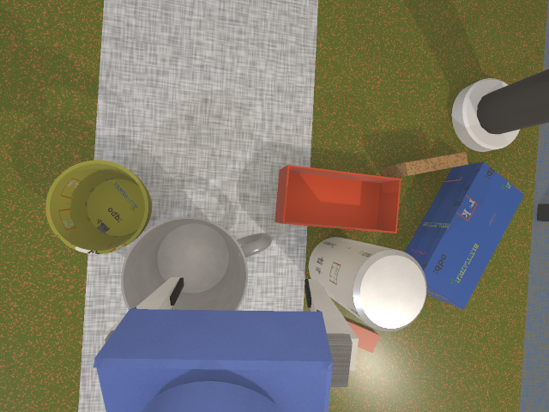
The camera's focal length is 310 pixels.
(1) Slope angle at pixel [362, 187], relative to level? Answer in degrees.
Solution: 0
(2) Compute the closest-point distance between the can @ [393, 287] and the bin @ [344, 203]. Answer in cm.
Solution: 1
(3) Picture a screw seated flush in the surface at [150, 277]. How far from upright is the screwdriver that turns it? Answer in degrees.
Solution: 85
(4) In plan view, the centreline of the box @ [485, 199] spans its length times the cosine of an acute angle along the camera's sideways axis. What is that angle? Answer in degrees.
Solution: 57
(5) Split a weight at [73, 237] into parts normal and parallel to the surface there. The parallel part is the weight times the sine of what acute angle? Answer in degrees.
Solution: 85
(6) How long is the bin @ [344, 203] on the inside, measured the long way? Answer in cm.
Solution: 12
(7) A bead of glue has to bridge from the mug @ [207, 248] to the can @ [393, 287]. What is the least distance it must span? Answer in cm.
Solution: 6
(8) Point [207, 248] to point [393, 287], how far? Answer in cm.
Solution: 19
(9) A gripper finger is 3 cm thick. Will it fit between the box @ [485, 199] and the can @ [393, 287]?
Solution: yes
